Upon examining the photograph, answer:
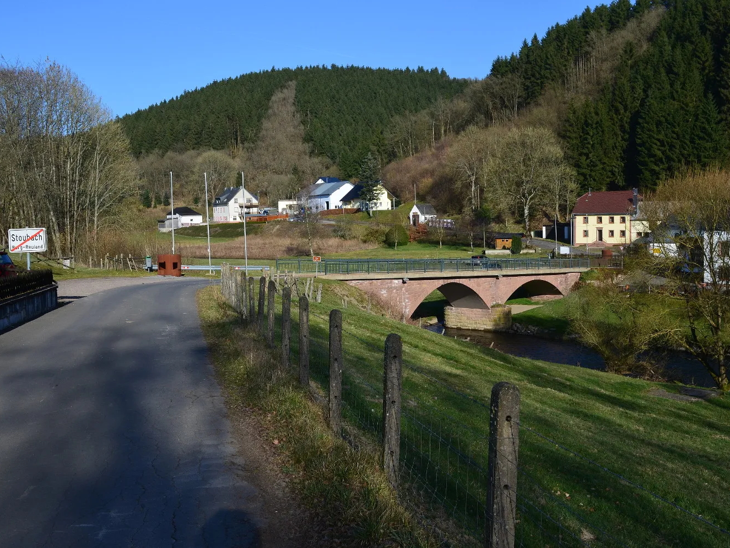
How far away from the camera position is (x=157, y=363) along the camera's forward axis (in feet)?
46.0

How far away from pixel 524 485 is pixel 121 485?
4918 mm

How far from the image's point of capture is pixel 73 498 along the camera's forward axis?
6784 mm

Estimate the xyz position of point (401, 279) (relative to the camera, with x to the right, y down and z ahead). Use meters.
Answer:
(2.54, 0.41, 46.42)

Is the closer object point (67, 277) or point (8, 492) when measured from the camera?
point (8, 492)

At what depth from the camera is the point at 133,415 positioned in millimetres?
9929

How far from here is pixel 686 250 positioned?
3267cm

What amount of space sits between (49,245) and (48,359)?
46209 millimetres

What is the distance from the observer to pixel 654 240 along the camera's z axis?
34743 millimetres

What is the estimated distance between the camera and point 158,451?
829cm

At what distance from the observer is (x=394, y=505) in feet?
19.9

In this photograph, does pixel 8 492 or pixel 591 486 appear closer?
pixel 8 492

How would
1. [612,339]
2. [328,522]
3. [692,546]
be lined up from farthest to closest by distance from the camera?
[612,339] → [692,546] → [328,522]

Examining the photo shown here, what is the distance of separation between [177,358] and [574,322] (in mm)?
33604

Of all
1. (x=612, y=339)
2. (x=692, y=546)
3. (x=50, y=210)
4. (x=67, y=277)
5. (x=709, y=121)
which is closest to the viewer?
(x=692, y=546)

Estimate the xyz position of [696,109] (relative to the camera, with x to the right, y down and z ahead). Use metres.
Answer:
(38.56, -19.08, 77.04)

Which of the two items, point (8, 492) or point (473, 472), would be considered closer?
point (8, 492)

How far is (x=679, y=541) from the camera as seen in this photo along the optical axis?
8449 millimetres

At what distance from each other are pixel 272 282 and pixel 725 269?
2576cm

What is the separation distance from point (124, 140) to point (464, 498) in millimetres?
60005

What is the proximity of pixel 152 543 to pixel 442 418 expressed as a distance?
6.83 meters

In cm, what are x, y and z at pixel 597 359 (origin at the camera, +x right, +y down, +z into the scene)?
(1332, 491, 3795)

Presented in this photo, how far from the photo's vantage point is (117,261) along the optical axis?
5430 cm
